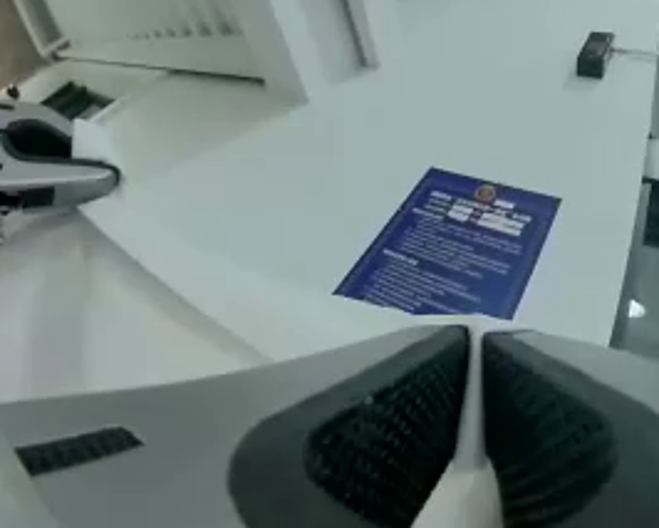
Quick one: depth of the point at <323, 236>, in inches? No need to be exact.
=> 31
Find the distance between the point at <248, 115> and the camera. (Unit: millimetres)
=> 1326
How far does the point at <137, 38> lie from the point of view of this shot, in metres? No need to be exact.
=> 2.62
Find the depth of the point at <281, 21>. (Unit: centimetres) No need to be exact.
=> 103
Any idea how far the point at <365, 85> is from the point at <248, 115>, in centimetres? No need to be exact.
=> 44
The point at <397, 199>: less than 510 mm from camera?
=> Nope
